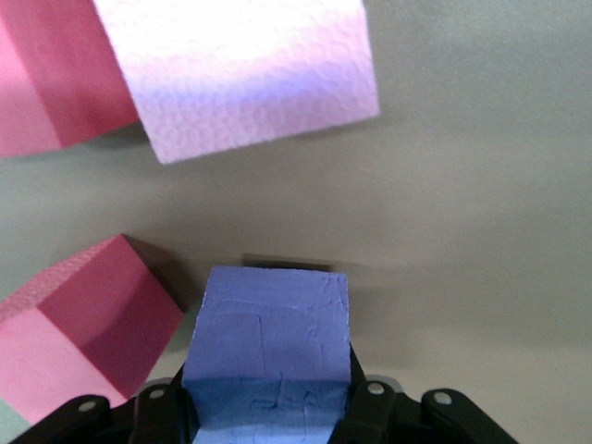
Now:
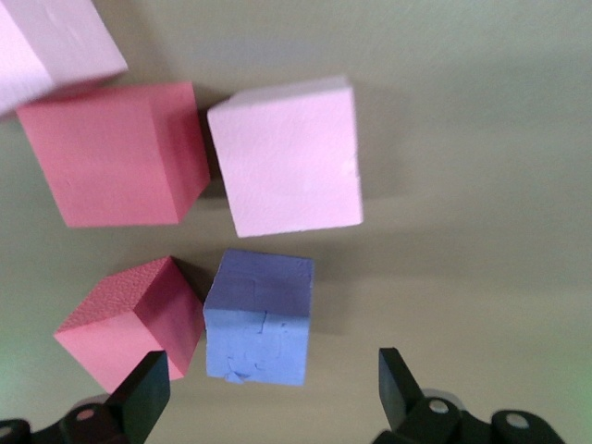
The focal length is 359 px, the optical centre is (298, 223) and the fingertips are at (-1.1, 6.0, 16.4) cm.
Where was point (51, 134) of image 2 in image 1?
out of view
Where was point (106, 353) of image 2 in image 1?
[18, 371]
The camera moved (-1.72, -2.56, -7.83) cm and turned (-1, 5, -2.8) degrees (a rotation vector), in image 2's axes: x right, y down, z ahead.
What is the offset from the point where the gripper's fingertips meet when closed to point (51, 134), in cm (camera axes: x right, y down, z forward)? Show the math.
Match in image 1: out of view, so can't triangulate
Depth by eye ≈ 15.3 cm
Right of the camera ≈ -10.7 cm
Down from the camera ≈ -3.8 cm
Offset = (right, down, depth) - fingertips = (-10.7, -3.8, 15.3) - (-1.1, 6.0, 16.4) = (-9.6, -9.8, -1.1) cm
Between the fingers? no
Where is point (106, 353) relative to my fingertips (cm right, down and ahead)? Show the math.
Match in image 1: (18, 371)
Lens distortion: small
Corrected for the turn = (18, 371) rotated by (1, -5, 2.8) degrees = (-41, 359)
Parallax in x = -41 - 106 = -147 px
Pixels from centre = -41 - 298 = -339 px
Depth = (focal length · move right - pixels from centre · move ahead) / parallax = (359 · (-1.72) - (-339) · (-7.83)) / (-147) = (-617.48 - 2654.37) / (-147) = -3271.85 / (-147) = 22.3 cm
Right of the camera ≈ -12.1 cm
Down from the camera ≈ 8.2 cm
Offset = (right, down, depth) - fingertips = (-12.1, 8.2, 22.3) - (-1.1, 6.0, 16.4) = (-11.0, 2.2, 5.9) cm
Between the fingers? no
